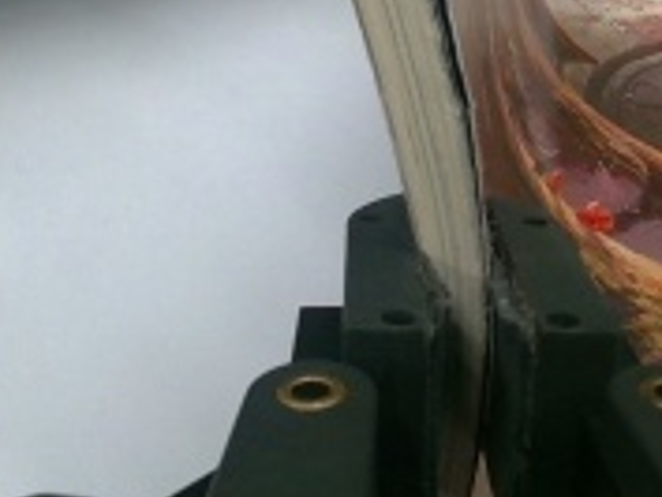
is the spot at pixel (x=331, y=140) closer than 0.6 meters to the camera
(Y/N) Y
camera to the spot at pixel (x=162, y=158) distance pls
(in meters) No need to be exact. The depth is 0.23 meters.
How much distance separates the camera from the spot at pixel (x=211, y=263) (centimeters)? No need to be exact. About 20 centimeters.
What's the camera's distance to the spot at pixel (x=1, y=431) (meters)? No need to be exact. It's roughly 0.17 meters from the lens.
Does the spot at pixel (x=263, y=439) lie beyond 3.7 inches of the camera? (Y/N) N
